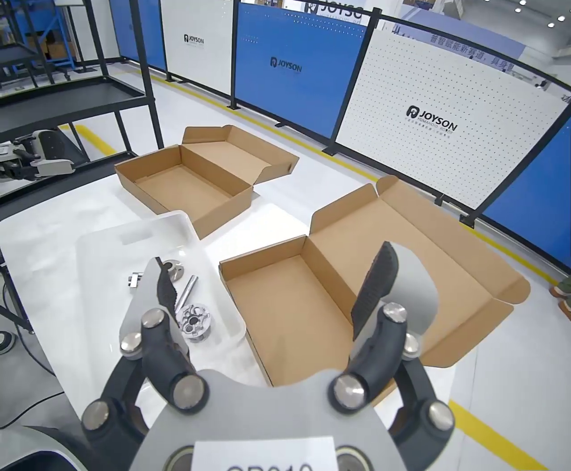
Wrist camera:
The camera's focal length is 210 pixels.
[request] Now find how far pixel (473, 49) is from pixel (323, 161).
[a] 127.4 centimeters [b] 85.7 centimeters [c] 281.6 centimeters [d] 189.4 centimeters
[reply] a
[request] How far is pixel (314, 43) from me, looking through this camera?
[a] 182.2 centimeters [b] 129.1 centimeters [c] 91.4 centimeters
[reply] a
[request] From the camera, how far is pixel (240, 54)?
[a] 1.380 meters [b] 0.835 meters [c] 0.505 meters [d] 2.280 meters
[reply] d
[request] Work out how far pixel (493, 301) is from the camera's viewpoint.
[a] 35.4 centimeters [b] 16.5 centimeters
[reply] a
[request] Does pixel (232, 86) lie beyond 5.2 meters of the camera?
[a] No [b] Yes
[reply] a
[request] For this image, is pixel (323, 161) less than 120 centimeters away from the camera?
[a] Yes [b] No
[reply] b
